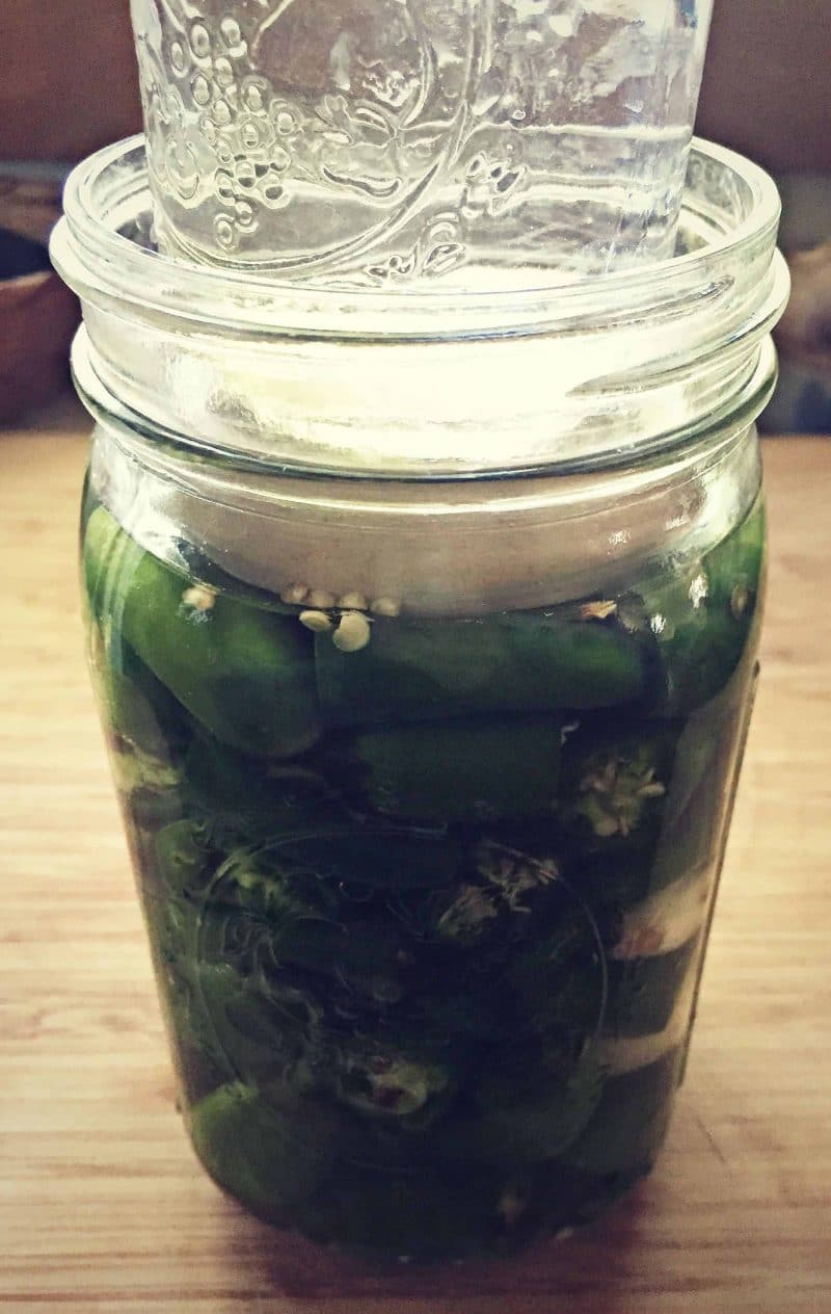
From the viewpoint of this photo, pixel 771,1111 is 13.4 inches away.
A straight line from the green jalapeno pepper near 208,647 to the glass mason jar near 423,702 would be 1.2 inches long.
As the crow flies, pixel 695,685 to the jar rim near 387,313 is 2.7 inches.
Relative to the camera, the glass mason jar near 423,702 sits at a depth of 10.0 inches.
